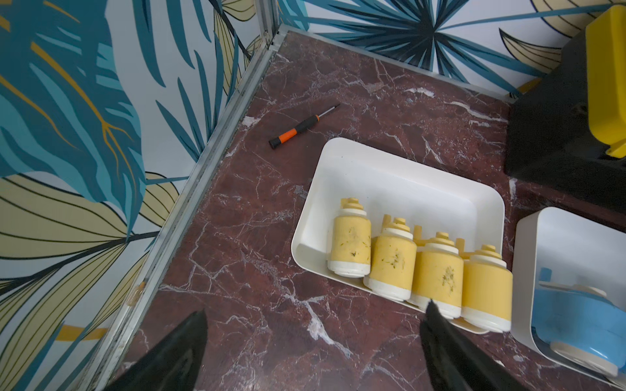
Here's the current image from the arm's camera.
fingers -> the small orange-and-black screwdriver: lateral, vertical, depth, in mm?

left by 12, up by 18, forward by 320

